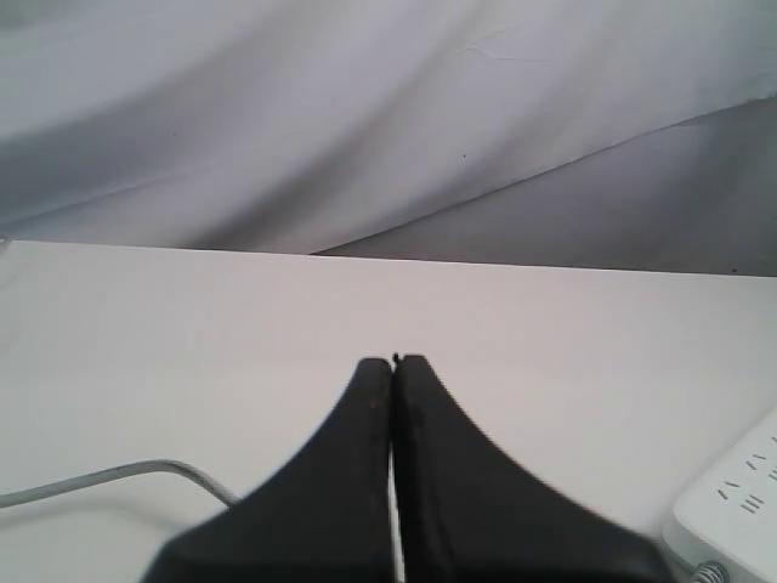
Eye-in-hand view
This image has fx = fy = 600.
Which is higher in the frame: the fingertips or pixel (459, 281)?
Pixel (459, 281) is higher in the frame.
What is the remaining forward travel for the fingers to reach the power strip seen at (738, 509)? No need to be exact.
Still 17 cm.
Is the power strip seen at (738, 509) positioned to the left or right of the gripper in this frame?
My answer: right.
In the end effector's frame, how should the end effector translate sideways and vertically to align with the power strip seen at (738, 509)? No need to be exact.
Move 20 cm right and 18 cm down.
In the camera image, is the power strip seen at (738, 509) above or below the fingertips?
In the camera image, the power strip seen at (738, 509) is below the fingertips.
